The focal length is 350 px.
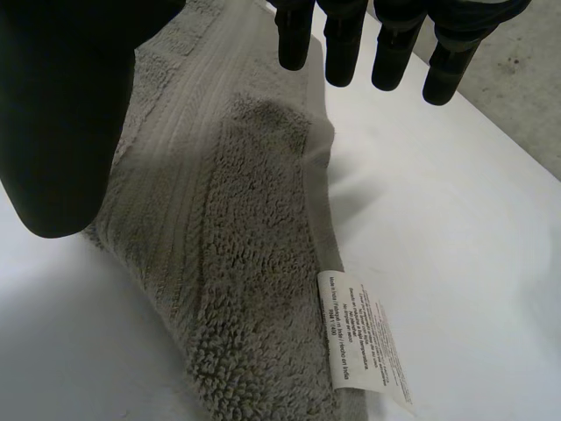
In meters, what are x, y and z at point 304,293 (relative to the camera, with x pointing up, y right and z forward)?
(-0.033, 0.010, 0.133)

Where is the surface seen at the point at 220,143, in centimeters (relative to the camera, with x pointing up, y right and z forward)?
(3.2, -2.8, 17.2)

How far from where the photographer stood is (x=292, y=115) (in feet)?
0.718

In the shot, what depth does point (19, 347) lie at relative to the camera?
10.1 cm

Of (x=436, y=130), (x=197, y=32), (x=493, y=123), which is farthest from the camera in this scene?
(x=493, y=123)

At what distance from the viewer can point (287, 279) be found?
0.133 meters

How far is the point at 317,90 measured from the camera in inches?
11.14

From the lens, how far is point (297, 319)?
122 mm

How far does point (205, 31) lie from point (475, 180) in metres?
0.282

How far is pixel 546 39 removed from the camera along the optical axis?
47.1 cm

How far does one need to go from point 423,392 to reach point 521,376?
80 millimetres

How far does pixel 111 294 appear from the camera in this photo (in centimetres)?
12.1

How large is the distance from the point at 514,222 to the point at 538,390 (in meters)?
0.171

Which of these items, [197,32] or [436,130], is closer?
[197,32]

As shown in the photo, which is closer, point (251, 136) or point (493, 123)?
point (251, 136)

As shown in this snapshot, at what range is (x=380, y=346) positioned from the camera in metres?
0.127

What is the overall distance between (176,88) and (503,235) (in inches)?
11.06

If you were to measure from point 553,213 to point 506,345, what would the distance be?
27.1 centimetres

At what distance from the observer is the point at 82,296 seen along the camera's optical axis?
0.382 feet

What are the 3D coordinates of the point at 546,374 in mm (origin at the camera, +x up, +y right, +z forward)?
(-100, 161, 205)

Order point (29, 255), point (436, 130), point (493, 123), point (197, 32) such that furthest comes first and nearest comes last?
1. point (493, 123)
2. point (436, 130)
3. point (197, 32)
4. point (29, 255)

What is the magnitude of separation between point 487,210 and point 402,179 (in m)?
0.101

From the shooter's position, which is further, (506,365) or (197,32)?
(197,32)
